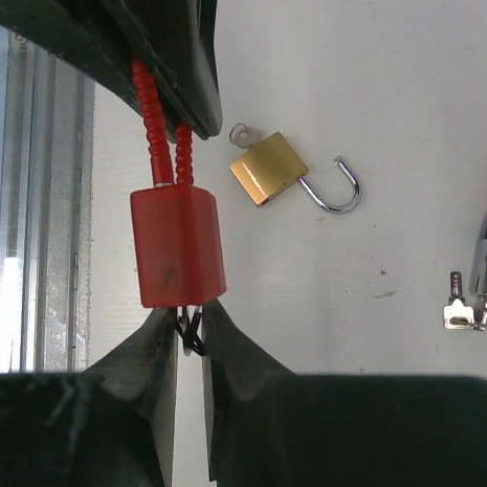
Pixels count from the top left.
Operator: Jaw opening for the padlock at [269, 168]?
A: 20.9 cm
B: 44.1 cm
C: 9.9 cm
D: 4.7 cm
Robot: D
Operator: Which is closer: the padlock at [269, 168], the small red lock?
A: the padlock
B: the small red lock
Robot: B
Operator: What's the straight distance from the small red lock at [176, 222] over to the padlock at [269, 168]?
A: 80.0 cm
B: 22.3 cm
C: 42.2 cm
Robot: B
